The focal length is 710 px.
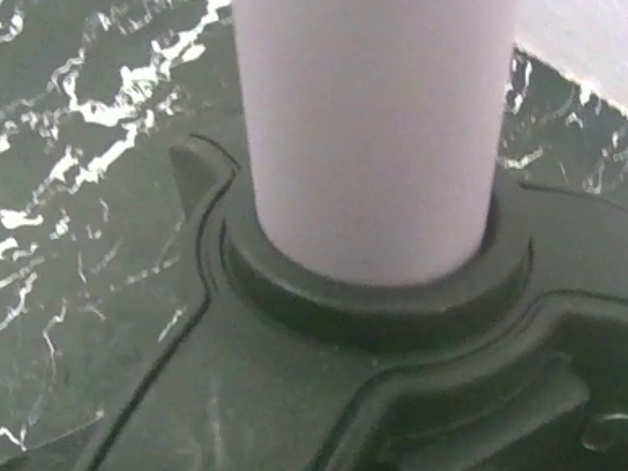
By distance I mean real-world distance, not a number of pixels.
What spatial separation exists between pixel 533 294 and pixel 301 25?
0.143 feet

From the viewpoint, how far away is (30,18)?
0.46m

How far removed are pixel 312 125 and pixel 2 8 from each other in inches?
17.80

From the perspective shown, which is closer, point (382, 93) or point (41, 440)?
point (382, 93)

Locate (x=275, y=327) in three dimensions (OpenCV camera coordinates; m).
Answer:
(-0.004, 0.011, 0.084)

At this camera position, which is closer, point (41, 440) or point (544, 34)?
point (41, 440)

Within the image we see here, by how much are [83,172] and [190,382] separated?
36.3cm

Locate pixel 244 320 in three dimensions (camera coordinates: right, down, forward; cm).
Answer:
(-0.8, 1.0, 8.5)

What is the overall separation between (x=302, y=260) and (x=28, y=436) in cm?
32.1

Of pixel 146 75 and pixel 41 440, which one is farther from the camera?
pixel 146 75

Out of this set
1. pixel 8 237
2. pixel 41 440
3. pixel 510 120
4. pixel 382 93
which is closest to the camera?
pixel 382 93

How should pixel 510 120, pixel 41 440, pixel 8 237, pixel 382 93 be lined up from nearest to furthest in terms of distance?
pixel 382 93 → pixel 41 440 → pixel 8 237 → pixel 510 120

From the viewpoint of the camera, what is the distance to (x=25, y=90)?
442 mm

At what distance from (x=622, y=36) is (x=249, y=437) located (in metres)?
0.41

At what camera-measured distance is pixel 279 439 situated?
7.4 centimetres

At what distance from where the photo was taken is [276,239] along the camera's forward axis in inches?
3.47

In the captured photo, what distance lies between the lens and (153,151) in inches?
16.75

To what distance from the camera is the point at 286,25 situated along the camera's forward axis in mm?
72

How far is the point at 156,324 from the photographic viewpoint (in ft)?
1.26

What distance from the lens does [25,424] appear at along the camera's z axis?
0.36 metres

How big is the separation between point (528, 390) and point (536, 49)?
0.42 meters

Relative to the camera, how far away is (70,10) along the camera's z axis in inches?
18.36

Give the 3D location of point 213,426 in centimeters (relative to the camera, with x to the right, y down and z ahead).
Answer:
(-1.0, 2.0, 7.5)
